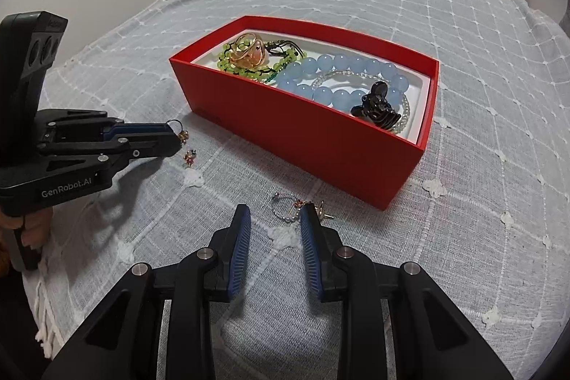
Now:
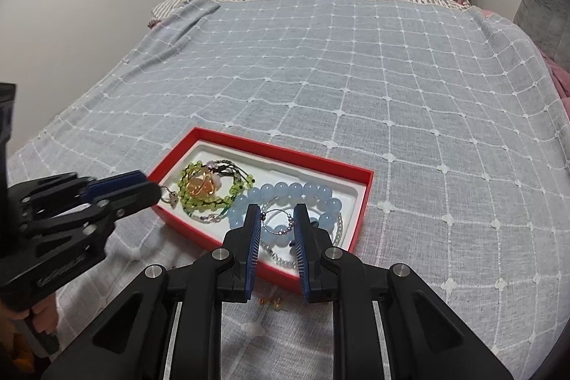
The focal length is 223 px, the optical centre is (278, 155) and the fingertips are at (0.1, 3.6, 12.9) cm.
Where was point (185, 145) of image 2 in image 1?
[230, 31]
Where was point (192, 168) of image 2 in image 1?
[236, 44]
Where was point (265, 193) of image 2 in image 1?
[322, 64]
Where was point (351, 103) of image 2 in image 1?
[400, 38]
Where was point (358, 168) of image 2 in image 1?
[424, 56]
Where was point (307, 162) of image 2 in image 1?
[369, 46]
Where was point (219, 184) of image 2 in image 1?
[268, 58]
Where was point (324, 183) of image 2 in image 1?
[389, 63]
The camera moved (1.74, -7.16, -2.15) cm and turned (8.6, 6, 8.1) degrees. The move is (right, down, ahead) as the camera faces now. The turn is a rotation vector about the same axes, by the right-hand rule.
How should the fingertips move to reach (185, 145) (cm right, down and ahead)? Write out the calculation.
In image 1: (230, 31)
Lens distortion: too large to triangulate
Depth ≈ 21.4 cm
Right of the camera ≈ -9.5 cm
Down from the camera ≈ -1.0 cm
Offset = (right, down, depth) - fingertips = (-9.5, -1.0, 21.4) - (0.1, 3.6, 12.9) = (-9.6, -4.6, 8.5) cm
Between the fingers? no
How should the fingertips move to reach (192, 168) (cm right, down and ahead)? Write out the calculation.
In image 1: (236, 44)
Lens distortion: too large to triangulate
Depth ≈ 19.5 cm
Right of the camera ≈ -8.0 cm
Down from the camera ≈ 1.2 cm
Offset = (right, down, depth) - fingertips = (-8.0, 1.2, 19.5) - (0.1, 3.6, 12.9) = (-8.1, -2.4, 6.6) cm
Between the fingers? no
